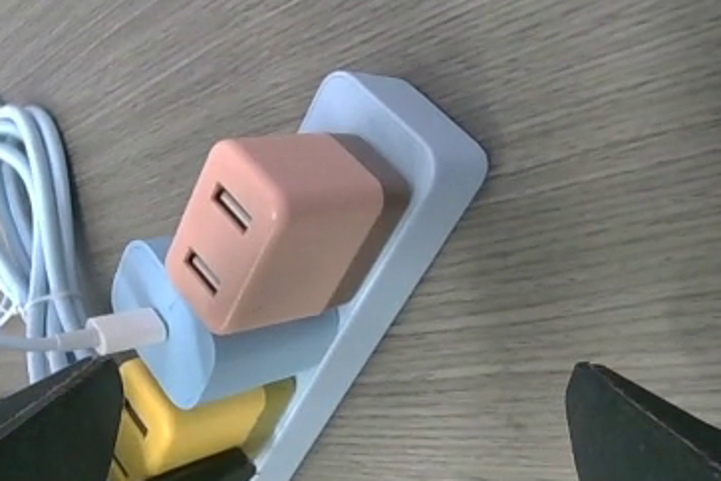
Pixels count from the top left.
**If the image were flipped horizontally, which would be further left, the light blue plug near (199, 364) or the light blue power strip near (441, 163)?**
the light blue power strip

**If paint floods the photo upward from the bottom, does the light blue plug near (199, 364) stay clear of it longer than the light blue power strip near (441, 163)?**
no

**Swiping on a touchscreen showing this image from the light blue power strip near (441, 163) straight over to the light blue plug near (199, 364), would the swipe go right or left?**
left

